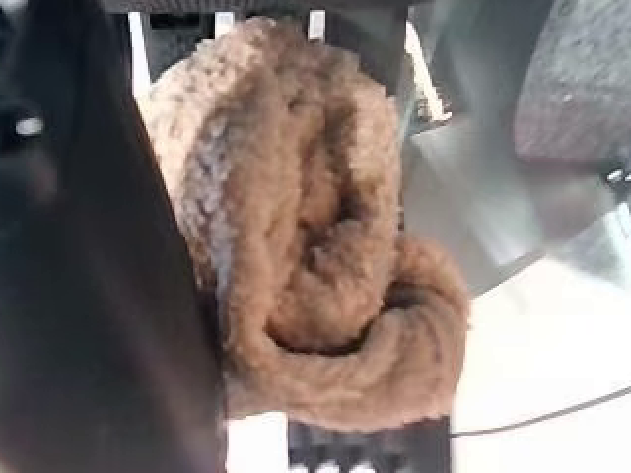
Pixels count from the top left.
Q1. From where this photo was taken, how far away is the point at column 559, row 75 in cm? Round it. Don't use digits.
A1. sixty-seven centimetres

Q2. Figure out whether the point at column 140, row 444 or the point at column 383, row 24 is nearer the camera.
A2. the point at column 140, row 444

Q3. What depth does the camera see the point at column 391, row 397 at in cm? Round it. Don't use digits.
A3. nine centimetres

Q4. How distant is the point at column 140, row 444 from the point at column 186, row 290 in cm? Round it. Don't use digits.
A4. two centimetres

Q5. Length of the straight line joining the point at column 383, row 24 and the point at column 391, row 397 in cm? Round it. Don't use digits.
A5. six centimetres

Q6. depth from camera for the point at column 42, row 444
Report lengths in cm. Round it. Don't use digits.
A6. seven centimetres

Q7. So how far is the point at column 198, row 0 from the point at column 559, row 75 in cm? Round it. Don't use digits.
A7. sixty-six centimetres

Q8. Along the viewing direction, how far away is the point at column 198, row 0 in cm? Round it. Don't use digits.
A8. eight centimetres

